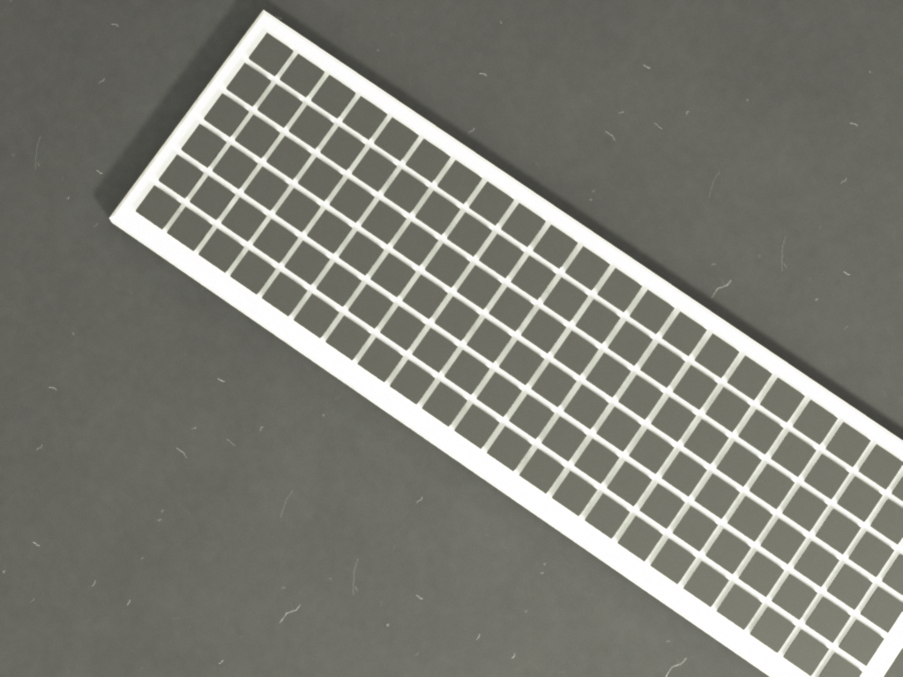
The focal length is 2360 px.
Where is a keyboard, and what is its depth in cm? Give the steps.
Position in the image: (535, 356)
Edges: (477, 474), (628, 256)
Size in pixels = sqrt((628 - 477)^2 + (474 - 256)^2) = 265 px
True size ≈ 13.0 cm
Distance = focal length * true size / size in pixels = 2360 * 13.0 / 265 = 115.8 cm
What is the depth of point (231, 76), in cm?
116.9
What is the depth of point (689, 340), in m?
1.14
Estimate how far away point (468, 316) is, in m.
1.15
